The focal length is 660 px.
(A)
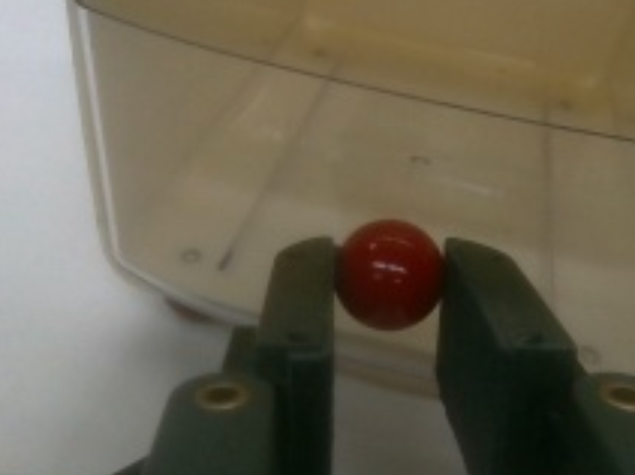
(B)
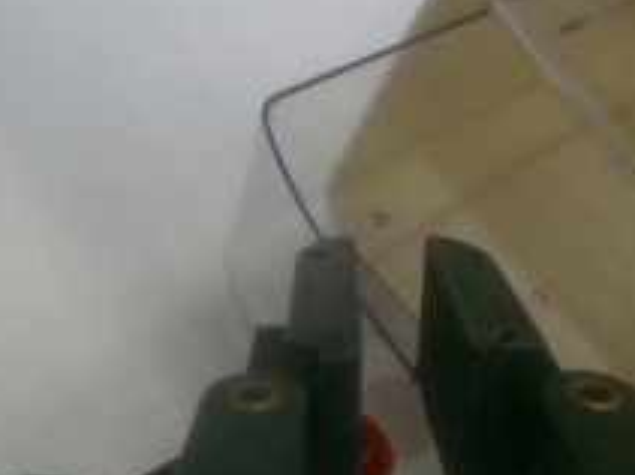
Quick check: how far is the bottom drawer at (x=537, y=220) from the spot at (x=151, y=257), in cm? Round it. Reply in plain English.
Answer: Approximately 12 centimeters.
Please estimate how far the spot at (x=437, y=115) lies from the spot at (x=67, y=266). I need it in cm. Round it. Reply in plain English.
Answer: Close to 12 centimeters.
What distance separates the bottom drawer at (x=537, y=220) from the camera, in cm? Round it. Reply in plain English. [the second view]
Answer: The depth is 22 centimeters.
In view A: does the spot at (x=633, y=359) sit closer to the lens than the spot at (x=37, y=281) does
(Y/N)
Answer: Y
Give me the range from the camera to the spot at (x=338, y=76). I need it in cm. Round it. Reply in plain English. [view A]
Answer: 24 centimeters.
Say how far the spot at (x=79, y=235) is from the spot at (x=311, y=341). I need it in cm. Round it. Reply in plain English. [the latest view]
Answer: Best guess: 13 centimeters.
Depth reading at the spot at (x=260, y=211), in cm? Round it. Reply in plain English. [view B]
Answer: Depth: 21 centimeters.
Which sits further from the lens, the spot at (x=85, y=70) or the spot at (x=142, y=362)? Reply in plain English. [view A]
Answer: It's the spot at (x=142, y=362).
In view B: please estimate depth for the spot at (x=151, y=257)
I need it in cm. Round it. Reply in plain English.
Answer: That's 19 centimeters.
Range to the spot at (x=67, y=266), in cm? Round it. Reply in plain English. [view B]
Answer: I'd say 18 centimeters.
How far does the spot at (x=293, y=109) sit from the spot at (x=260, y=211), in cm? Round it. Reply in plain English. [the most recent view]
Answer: It comes to 5 centimeters.
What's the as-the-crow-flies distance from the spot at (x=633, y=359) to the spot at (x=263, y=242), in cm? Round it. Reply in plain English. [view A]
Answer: That's roughly 9 centimeters.
